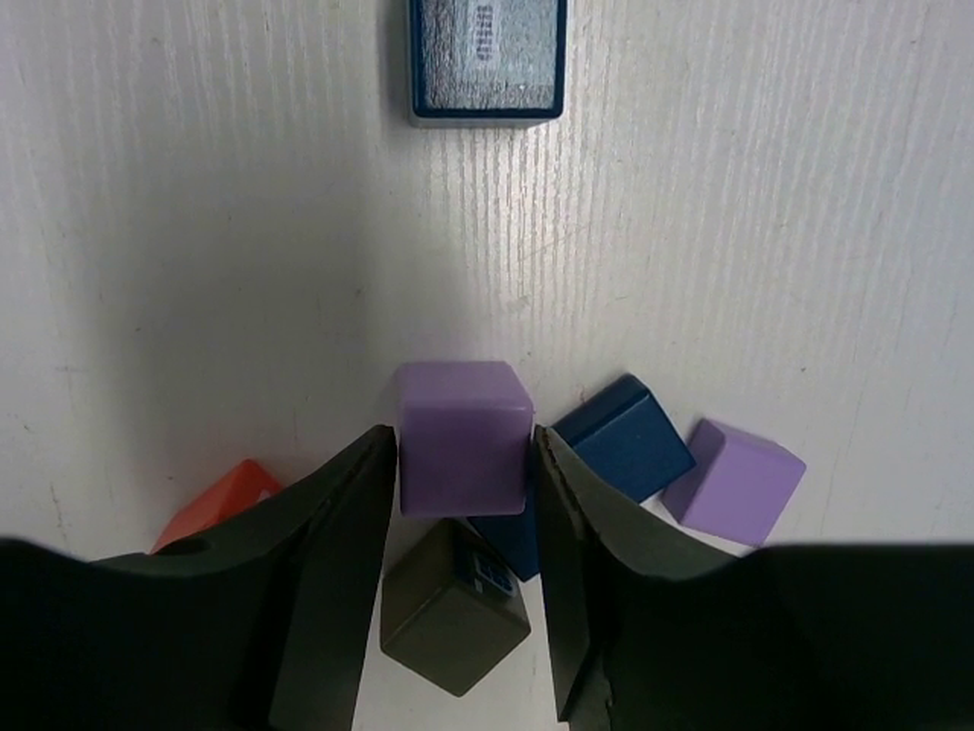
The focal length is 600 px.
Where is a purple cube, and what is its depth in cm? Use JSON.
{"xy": [464, 411], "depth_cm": 13.3}
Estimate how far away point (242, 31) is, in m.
0.128
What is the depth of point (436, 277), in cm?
15.2
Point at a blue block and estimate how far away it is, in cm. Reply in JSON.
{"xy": [620, 430], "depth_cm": 15.8}
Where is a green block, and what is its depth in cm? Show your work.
Pixel: (454, 617)
Endpoints: (401, 661), (500, 562)
Size in pixels = √((500 - 401)² + (661 - 562)²) = 140 px
Actual size ≈ 3.7 cm
Depth = focal length × actual size / size in pixels = 600 × 3.7 / 140 = 15.9 cm
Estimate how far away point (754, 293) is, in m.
0.166
